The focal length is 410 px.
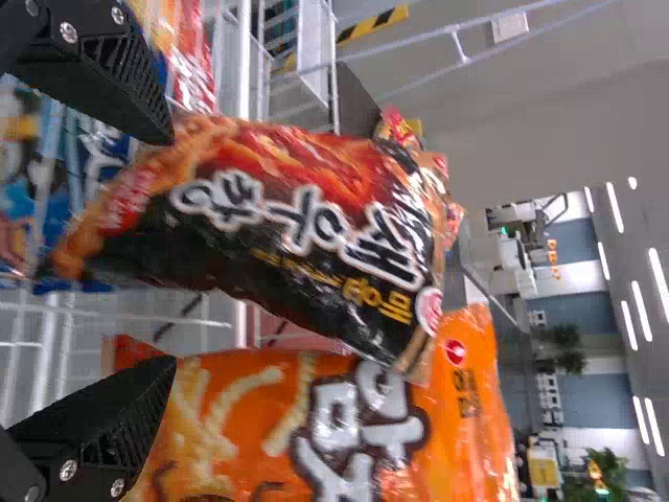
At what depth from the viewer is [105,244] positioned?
0.724ft

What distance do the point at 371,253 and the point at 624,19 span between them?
1529 millimetres

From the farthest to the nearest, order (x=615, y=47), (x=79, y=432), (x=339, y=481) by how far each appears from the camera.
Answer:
(x=615, y=47) → (x=339, y=481) → (x=79, y=432)

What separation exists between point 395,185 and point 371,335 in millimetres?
91

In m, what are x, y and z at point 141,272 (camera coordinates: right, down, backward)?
(-0.105, 0.013, -0.219)

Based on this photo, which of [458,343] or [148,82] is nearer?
[148,82]

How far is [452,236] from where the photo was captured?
1406 mm

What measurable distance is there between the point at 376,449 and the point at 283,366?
0.063m

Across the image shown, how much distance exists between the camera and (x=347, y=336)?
0.202m

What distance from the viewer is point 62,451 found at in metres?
0.097

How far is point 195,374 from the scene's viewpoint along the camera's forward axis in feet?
0.724

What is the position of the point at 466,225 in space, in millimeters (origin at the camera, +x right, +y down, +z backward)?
(1864, -340, -6022)

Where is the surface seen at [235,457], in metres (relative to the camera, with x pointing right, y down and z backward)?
(-0.050, 0.101, -0.198)

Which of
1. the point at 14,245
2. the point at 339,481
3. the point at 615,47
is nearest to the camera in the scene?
the point at 339,481

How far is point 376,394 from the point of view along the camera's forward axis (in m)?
0.204

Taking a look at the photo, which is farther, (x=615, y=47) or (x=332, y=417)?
(x=615, y=47)

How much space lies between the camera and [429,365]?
20.4cm

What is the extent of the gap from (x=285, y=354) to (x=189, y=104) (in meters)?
0.230

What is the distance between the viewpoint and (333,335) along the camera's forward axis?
0.671 feet

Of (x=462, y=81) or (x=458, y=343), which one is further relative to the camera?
(x=462, y=81)

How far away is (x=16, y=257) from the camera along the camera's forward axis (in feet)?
0.962

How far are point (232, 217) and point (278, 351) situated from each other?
80mm

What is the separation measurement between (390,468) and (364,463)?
12 millimetres
